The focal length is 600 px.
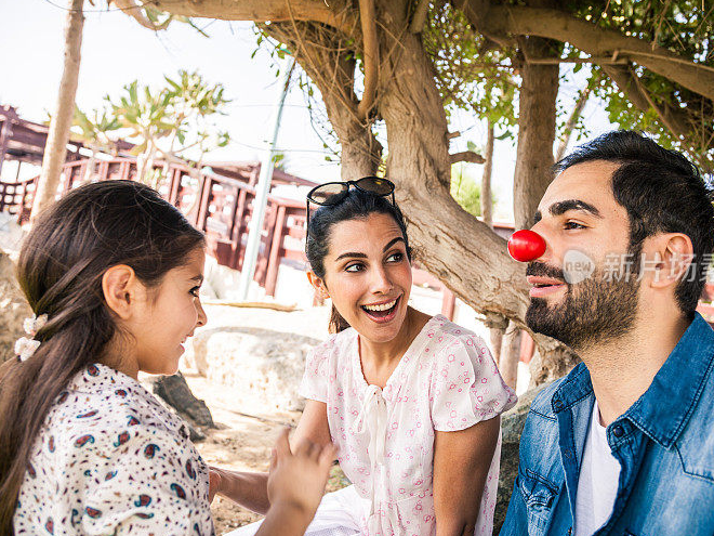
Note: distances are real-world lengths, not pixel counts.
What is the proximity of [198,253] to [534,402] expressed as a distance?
125 centimetres

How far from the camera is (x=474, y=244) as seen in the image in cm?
343

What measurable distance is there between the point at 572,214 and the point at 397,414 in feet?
3.06

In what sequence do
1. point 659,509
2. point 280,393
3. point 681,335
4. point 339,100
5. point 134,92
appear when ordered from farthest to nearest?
point 134,92 → point 280,393 → point 339,100 → point 681,335 → point 659,509

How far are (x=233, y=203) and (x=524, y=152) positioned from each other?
1009 centimetres

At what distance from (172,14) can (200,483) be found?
282cm

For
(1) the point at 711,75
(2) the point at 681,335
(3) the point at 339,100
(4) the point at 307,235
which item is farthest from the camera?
(3) the point at 339,100

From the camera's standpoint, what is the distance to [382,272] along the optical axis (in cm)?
224

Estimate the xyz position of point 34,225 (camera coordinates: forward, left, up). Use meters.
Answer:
(1.63, 0.87, 0.11)

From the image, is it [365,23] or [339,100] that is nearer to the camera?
[365,23]

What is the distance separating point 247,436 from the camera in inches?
222

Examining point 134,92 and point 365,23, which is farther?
point 134,92

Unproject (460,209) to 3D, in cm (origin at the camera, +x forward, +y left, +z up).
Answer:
(352, -61, 35)

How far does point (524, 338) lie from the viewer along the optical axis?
773 cm

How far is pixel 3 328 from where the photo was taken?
485 cm

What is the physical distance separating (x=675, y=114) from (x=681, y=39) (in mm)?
472

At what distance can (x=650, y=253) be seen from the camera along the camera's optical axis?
1.65 meters

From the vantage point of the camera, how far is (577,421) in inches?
73.6

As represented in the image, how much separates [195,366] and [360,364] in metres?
6.10

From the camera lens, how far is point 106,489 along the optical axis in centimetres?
126

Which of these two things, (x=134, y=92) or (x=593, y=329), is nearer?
(x=593, y=329)

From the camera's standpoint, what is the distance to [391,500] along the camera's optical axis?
2.10 metres

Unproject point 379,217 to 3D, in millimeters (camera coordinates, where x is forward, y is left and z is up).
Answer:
(2326, -87, 199)
